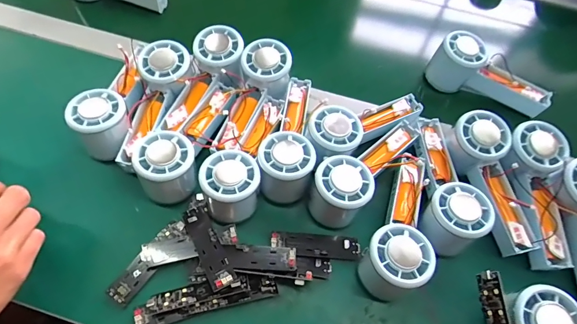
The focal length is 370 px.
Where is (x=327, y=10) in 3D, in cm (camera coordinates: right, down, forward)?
(12.0, -46.7, 113.6)

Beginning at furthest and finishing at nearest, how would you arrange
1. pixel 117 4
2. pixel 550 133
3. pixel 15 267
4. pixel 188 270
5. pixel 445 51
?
pixel 117 4, pixel 445 51, pixel 550 133, pixel 188 270, pixel 15 267

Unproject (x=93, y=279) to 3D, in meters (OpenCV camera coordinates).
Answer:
(-0.189, 0.114, 0.360)

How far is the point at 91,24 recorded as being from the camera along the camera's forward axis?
587mm

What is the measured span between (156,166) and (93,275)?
0.13 m

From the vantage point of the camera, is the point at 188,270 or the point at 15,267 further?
the point at 188,270

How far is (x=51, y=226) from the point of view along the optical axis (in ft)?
1.27

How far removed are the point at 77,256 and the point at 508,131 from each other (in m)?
0.47

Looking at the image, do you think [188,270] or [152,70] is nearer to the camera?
[188,270]

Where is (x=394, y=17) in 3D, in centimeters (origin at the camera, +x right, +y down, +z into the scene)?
(64.3, -88.4, 225.6)

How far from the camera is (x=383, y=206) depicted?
16.08 inches

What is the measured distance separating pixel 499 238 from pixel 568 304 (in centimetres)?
8.5

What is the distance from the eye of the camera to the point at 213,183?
348mm

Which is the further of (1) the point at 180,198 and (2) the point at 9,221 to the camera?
(1) the point at 180,198

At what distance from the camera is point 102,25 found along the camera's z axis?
58.9 cm

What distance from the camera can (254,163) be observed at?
1.191 ft

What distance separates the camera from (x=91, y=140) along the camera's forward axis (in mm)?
394

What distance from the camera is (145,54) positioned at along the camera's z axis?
0.42 metres

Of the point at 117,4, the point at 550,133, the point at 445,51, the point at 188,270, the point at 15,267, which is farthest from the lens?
the point at 117,4

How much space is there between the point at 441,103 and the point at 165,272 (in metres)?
0.43

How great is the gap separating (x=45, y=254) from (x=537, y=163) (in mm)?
512

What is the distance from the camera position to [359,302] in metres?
0.36

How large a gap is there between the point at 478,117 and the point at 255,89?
0.25m
